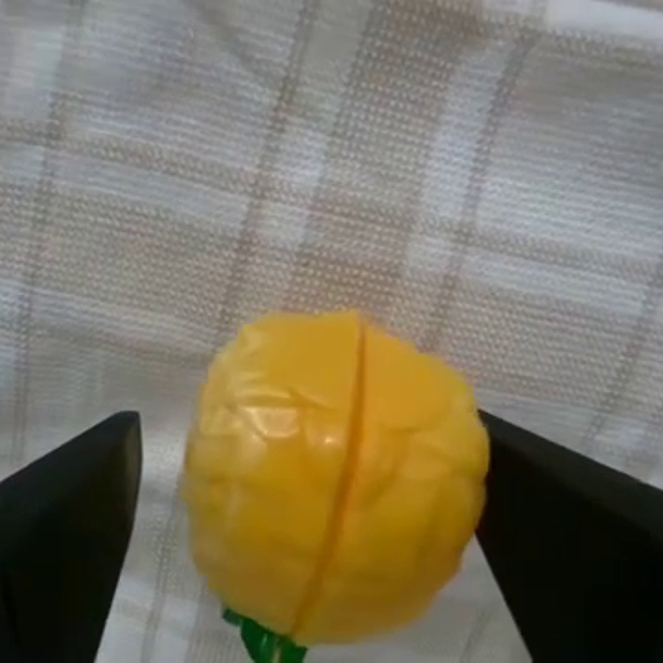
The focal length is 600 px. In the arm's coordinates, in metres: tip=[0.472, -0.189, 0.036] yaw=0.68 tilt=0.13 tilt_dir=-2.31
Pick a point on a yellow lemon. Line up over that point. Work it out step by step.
Yellow lemon: at (334, 468)
Where the gripper would land: (307, 434)
Error right in the picture ≈ 0.004 m
Error up in the picture ≈ 0.012 m, ignoring height (the point only appears below the landing spot because of the viewpoint)
Picture right, in the arm's axes = (cos(yaw), sin(yaw)) = (cos(0.68), sin(0.68)) = (0.778, 0.629)
Picture up, in the arm's axes = (-sin(yaw), cos(yaw)) = (-0.629, 0.778)
Move = error right × picture right + error up × picture up = 0.004 × (0.778, 0.629) + 0.012 × (-0.629, 0.778) = (-0.004, 0.012) m
Goal = tip + move = (0.472, -0.189) + (-0.004, 0.012) = (0.468, -0.177) m
Length of the move = √((-0.004)² + 0.012²) = 0.013 m
Already lined up (within 0.02 m)? 0.013 < 0.02, so yes
